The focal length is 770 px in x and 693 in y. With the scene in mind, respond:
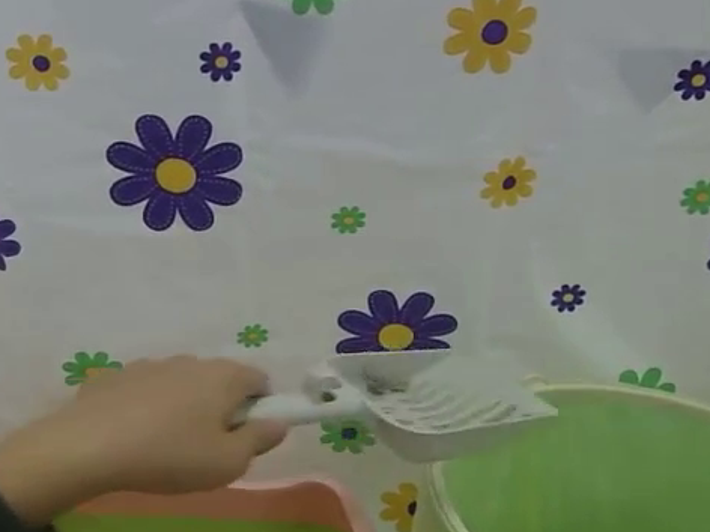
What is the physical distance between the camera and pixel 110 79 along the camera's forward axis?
521 mm

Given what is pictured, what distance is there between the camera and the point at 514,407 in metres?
0.463

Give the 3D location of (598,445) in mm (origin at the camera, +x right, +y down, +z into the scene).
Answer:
(175, 146, 567)

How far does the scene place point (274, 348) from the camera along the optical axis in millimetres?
646

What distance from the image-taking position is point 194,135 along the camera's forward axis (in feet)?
1.772

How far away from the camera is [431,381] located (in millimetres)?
514

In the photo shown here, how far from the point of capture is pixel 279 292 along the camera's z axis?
0.618 meters

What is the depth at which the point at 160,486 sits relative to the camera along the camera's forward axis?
0.978 feet

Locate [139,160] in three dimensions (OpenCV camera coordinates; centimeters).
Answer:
(-15.4, -8.3, 54.4)

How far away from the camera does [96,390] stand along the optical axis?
1.040 ft

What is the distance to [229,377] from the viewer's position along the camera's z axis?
351 millimetres
